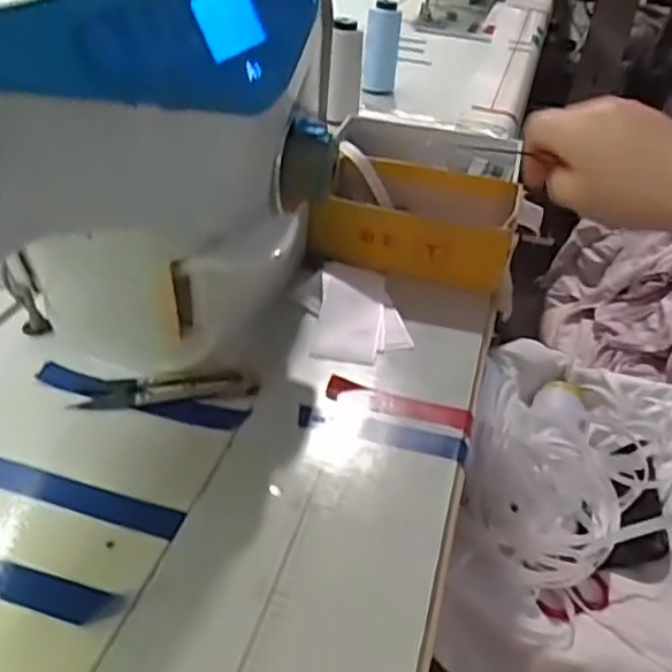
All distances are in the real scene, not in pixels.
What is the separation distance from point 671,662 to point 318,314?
14.54 inches

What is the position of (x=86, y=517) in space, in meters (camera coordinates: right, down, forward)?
(-0.117, 0.085, 0.324)

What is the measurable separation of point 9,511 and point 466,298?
1.038ft

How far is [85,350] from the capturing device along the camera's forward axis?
1.356 feet

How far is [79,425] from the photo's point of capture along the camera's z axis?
0.373 meters

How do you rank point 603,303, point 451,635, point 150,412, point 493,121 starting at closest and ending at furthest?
1. point 150,412
2. point 451,635
3. point 493,121
4. point 603,303

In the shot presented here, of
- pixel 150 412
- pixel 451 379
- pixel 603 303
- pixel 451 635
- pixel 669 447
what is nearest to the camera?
pixel 150 412

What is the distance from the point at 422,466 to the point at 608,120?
0.712 feet

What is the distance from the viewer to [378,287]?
48.6 centimetres

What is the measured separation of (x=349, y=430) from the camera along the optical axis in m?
0.372

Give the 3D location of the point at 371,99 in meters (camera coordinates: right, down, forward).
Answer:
(0.044, -0.298, 0.872)

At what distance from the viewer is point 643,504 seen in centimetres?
66.0

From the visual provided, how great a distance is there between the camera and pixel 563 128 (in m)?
0.394

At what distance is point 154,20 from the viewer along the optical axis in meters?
0.265

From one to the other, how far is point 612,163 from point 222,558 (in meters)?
0.295

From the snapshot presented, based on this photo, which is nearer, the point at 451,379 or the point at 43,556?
the point at 43,556

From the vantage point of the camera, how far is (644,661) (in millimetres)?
515

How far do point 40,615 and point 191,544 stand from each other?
66 mm

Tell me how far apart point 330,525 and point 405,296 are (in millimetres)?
200

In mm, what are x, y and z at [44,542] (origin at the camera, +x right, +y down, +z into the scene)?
(-132, 93, 312)

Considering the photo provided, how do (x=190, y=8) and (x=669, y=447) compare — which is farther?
(x=669, y=447)

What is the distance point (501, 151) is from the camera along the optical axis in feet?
2.001

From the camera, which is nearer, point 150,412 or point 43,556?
point 43,556
